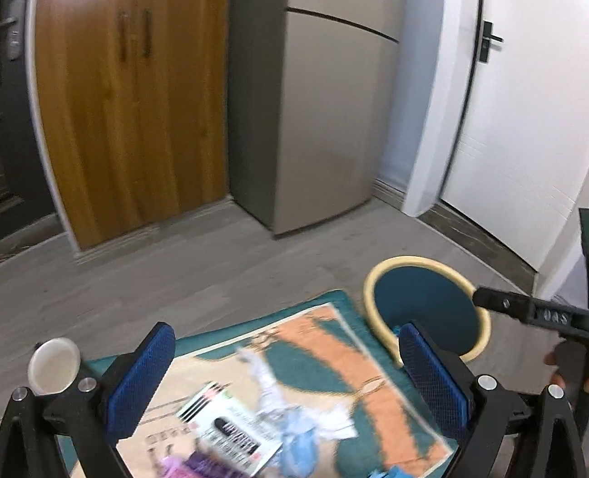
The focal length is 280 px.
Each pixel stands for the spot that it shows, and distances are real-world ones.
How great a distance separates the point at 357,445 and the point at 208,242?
810 millimetres

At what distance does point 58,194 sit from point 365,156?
1.100m

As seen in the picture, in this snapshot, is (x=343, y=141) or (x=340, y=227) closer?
(x=343, y=141)

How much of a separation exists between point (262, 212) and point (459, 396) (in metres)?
0.948

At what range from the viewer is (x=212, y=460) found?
234mm

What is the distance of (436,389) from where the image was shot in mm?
73

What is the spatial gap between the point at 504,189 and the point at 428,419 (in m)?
1.240

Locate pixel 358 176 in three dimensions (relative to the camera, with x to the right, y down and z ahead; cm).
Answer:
(25.9, -25.6, 109.9)

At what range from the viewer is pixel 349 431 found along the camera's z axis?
0.295 m

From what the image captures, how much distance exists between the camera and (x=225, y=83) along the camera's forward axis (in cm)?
78.8

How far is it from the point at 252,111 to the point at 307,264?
1.711ft

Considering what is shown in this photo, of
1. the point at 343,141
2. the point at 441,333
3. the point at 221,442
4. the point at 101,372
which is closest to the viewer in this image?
the point at 221,442

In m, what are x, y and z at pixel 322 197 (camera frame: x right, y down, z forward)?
(0.104, -0.155, 1.018)

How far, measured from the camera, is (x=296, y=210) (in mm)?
970

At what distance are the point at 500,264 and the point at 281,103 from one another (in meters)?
1.124

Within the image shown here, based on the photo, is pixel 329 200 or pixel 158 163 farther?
pixel 329 200

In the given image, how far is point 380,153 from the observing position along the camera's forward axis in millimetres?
1133

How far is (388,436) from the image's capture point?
0.286 metres

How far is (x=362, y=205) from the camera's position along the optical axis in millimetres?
1258

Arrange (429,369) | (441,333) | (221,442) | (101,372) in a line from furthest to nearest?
1. (441,333)
2. (101,372)
3. (221,442)
4. (429,369)

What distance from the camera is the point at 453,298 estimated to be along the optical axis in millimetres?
520

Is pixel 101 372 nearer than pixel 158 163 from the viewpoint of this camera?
Yes

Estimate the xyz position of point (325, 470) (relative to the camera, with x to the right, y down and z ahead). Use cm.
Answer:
(4.0, 27.9, 25.0)
